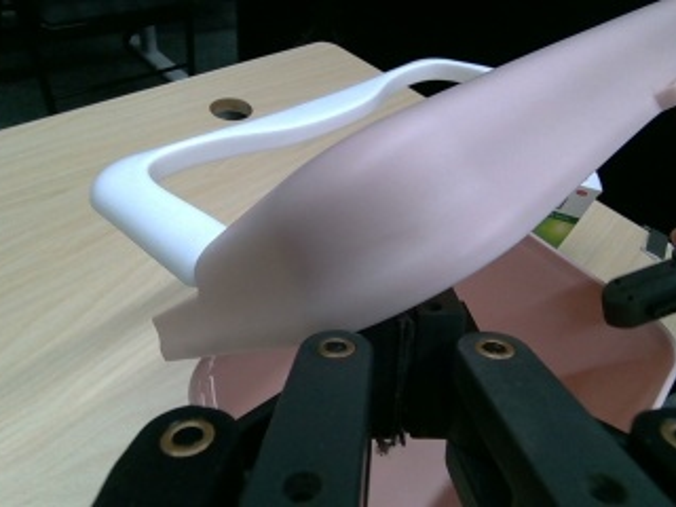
How much distance separates the camera from the spot at (267, 453)?
about 5.3 cm
the spot at (60, 45) vs the spot at (415, 446), which is further away
the spot at (60, 45)
How far from the camera would you say the spot at (134, 72) is?
about 172.9 cm
